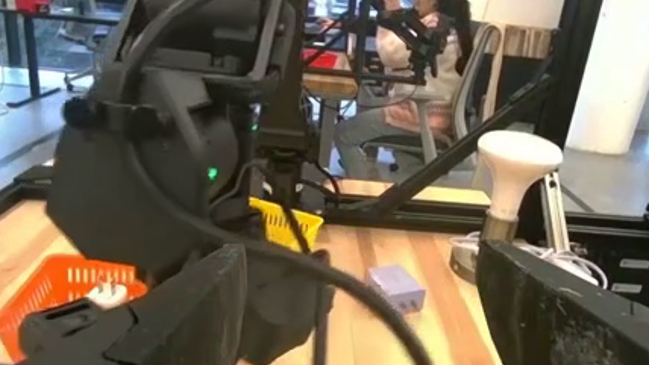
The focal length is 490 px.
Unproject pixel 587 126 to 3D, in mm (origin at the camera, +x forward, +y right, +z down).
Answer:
(3721, 2005, -428)

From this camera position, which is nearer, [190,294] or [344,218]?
[190,294]

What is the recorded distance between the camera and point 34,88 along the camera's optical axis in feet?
12.859

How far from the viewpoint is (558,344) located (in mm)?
77

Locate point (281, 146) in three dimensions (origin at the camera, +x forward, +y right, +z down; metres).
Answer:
(0.643, -0.057, -0.048)

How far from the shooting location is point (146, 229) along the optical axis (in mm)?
186

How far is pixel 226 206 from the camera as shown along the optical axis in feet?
0.824

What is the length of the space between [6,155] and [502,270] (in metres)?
3.449

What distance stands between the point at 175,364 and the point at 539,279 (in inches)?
2.34

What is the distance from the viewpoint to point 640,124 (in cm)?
389.9

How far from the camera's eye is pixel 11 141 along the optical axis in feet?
10.347

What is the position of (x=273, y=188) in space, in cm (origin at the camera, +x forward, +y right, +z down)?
(68.2, -7.0, 0.8)

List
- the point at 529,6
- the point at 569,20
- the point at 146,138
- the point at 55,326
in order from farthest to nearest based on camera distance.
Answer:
the point at 529,6
the point at 569,20
the point at 55,326
the point at 146,138

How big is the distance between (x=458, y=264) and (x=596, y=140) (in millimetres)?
3708

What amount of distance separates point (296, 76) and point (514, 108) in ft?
0.968

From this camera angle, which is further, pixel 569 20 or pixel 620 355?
pixel 569 20

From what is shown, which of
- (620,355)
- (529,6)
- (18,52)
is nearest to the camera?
(620,355)

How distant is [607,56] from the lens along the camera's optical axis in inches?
139.85

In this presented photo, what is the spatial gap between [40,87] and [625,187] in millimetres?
4479

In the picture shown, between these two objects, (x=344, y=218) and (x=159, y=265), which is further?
(x=344, y=218)

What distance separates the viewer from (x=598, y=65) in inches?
140.72

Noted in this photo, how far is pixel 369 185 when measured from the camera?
840mm
